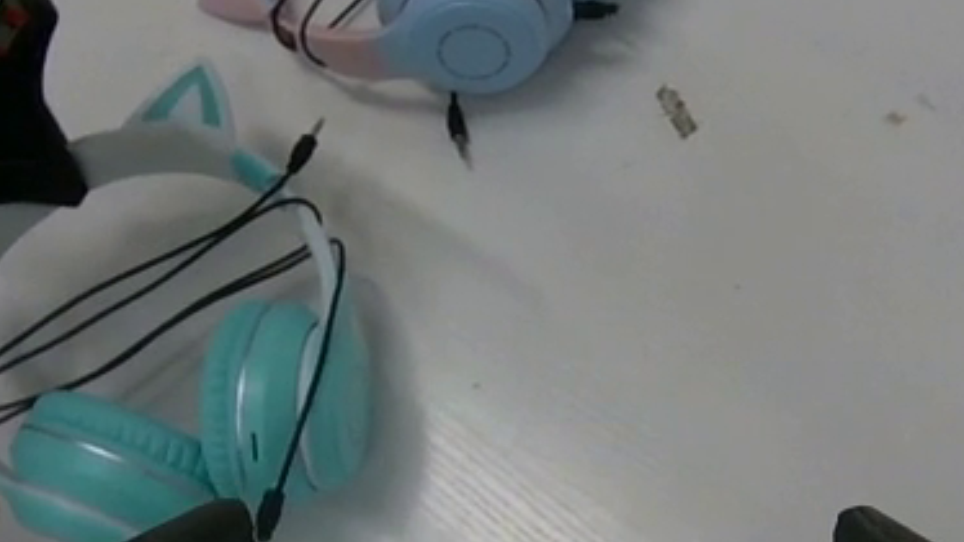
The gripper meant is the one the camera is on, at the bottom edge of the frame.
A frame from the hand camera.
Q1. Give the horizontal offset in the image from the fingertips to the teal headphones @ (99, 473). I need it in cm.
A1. 17.0 left

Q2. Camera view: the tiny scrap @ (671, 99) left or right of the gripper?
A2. right

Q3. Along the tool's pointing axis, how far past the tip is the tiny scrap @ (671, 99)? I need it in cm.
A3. 34.0

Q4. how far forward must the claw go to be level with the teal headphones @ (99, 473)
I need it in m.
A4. 0.132

